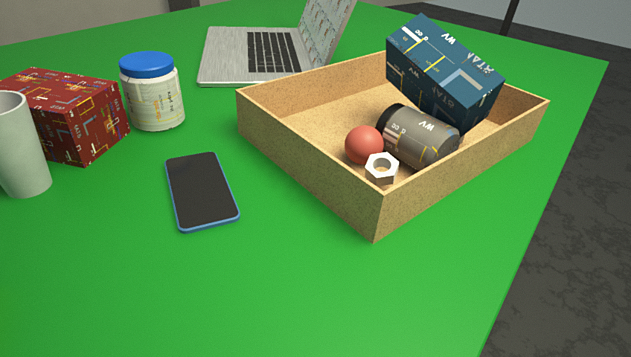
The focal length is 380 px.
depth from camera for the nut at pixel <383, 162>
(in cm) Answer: 50.3 centimeters.
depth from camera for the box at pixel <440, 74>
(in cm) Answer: 49.9 centimeters.
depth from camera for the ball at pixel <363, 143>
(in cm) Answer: 52.2 centimeters.
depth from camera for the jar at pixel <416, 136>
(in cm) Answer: 51.4 centimeters.
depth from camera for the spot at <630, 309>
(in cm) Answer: 121.4 centimeters.
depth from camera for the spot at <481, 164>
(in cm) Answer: 54.5 centimeters.
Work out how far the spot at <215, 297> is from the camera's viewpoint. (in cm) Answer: 37.0 centimeters.
